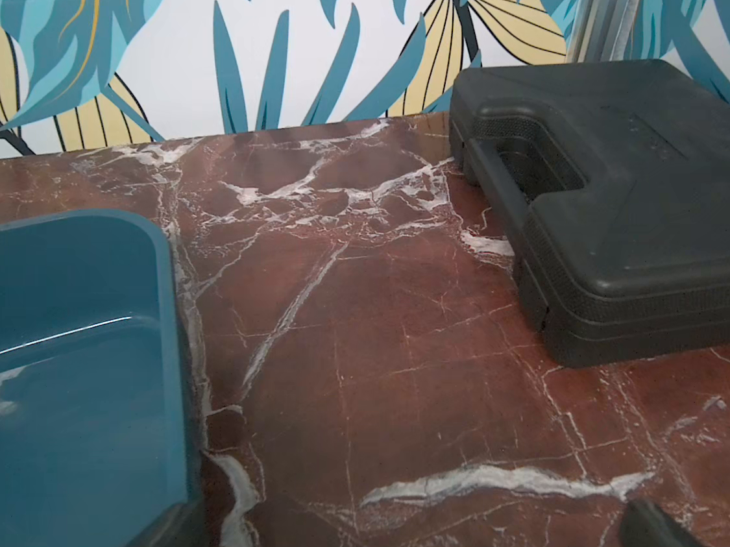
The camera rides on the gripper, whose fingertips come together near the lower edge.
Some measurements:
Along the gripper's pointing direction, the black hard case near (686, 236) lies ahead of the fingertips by 13.4 centimetres.
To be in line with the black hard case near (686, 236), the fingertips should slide 13.1 centimetres to the right.
